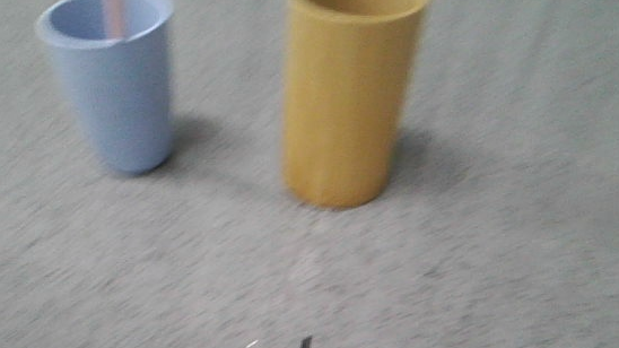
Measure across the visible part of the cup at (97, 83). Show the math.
Real size ≈ 6.8 cm
Edges: (60, 83), (168, 83)
Apparent size = 168 - 60 = 108 px
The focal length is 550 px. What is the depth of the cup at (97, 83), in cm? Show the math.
Distance from the camera = focal length · real size / apparent size = 550 · 6.8 / 108 = 34.6 cm
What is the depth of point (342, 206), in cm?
38.2
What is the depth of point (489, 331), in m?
0.315
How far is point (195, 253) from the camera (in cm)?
35.7
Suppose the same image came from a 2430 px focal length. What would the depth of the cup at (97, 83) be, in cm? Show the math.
Distance from the camera = focal length · real size / apparent size = 2430 · 6.8 / 108 = 153.0 cm
